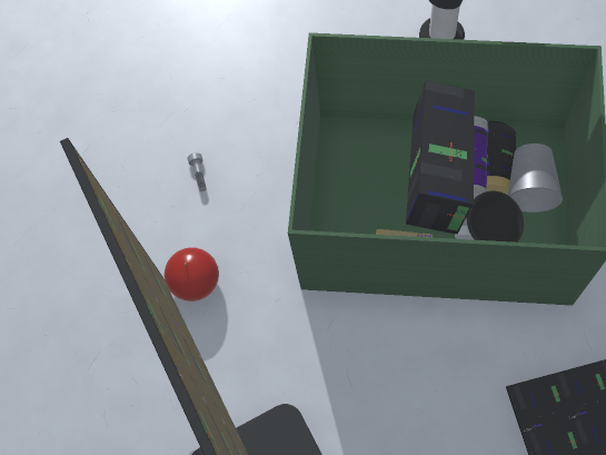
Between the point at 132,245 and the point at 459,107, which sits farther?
the point at 459,107

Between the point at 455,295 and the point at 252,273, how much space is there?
303mm

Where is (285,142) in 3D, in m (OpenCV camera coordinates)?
(-0.028, -0.135, 1.341)

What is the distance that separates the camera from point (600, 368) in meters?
1.154

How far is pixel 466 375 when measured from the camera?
46.25 inches

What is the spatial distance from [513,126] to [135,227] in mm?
616

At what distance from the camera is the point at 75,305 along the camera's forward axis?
4.133 feet

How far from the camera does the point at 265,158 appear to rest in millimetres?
1332

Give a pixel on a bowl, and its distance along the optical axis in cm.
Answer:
(495,218), 116.6 cm

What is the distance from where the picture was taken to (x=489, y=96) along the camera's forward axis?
1.248 meters

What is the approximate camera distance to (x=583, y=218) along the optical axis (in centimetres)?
114.4

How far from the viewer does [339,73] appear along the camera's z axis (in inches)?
48.55

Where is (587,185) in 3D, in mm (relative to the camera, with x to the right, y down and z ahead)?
(392, -58, 1129)

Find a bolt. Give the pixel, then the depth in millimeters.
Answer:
(197, 168), 1315 millimeters

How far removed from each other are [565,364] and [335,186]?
434 millimetres

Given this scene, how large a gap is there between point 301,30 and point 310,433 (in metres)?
0.675

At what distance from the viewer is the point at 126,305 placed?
1254 mm
